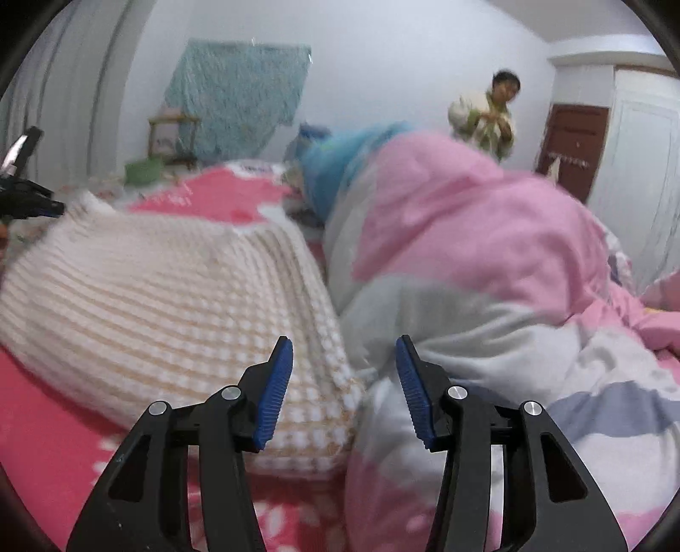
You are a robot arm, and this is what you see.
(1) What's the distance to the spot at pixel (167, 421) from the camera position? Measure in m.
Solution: Roughly 0.053 m from the viewpoint.
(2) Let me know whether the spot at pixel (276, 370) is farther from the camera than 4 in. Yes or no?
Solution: no
